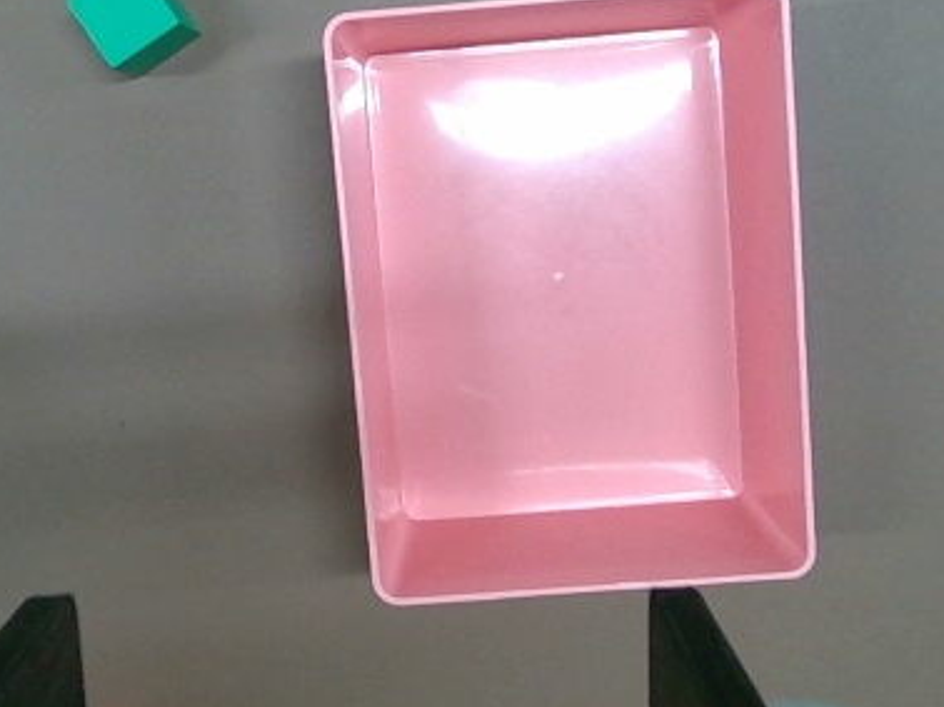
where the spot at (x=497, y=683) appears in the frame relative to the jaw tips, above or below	below
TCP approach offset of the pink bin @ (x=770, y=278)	38.1 centimetres
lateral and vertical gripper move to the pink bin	20.6 centimetres right, 0.2 centimetres up
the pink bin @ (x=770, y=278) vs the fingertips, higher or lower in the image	higher
